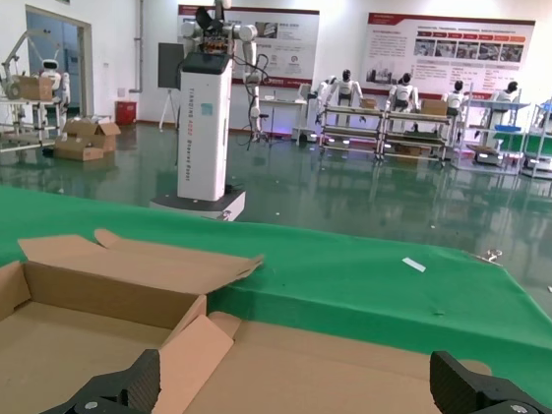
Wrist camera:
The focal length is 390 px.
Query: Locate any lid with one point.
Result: (342, 376)
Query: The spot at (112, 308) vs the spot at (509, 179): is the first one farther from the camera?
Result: Nope.
